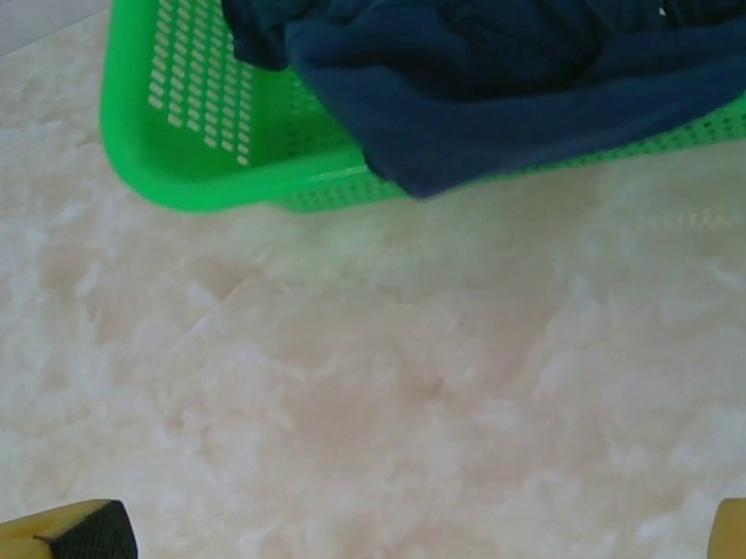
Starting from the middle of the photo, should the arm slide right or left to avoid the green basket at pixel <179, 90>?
right

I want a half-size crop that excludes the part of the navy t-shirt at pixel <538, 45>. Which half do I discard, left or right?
right

